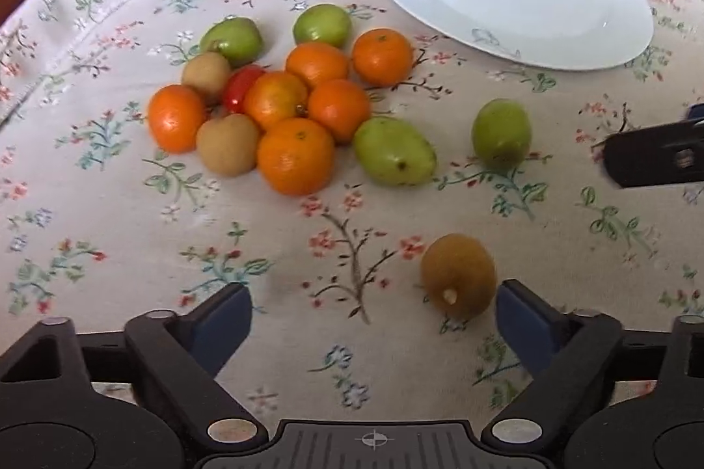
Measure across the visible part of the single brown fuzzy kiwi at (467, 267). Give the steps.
Physical span ≈ 2.8 cm
Opposite edges: (432, 303), (486, 249)
Span in pixels = √((486 - 432)² + (303 - 249)²) = 76 px
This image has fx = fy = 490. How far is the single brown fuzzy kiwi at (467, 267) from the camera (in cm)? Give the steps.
Depth = focal length × physical span / span in pixels = 490 × 2.8 / 76 = 18.1 cm
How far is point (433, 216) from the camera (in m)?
0.206
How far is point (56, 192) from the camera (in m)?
0.208
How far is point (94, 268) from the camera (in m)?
0.184
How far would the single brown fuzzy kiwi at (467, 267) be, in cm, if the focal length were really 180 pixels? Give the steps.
Depth = focal length × physical span / span in pixels = 180 × 2.8 / 76 = 6.6 cm
